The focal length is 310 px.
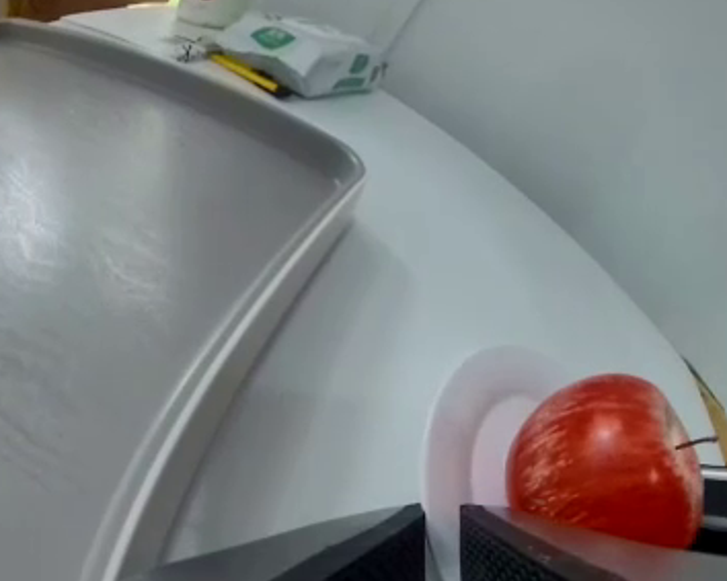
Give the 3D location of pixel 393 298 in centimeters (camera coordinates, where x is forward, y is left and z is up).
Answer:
(16.4, -1.5, -0.4)

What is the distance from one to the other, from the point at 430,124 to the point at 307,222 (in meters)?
0.36

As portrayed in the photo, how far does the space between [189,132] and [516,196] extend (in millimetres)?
399

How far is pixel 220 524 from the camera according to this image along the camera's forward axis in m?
0.07

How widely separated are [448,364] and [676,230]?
2.229ft

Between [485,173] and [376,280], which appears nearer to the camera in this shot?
[376,280]

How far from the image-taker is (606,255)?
0.54m

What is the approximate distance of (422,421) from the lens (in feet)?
0.40

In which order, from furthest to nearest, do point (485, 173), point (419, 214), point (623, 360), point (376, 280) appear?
1. point (485, 173)
2. point (623, 360)
3. point (419, 214)
4. point (376, 280)

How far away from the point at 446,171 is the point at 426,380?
263mm

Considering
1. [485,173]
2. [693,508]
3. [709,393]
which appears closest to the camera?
[693,508]

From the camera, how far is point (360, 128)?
0.29 meters

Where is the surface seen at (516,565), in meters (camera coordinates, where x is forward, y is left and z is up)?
(0.051, -0.036, -0.068)

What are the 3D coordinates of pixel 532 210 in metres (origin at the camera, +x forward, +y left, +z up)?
(0.414, -0.239, 0.127)

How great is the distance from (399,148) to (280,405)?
276 mm

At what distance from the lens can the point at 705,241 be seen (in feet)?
1.40

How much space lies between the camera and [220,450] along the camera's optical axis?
0.09m

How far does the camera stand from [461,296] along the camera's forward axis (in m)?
0.19

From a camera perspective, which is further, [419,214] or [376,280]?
[419,214]

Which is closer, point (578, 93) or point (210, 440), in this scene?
point (210, 440)

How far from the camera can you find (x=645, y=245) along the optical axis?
49.4cm

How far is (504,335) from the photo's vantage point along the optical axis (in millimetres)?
187
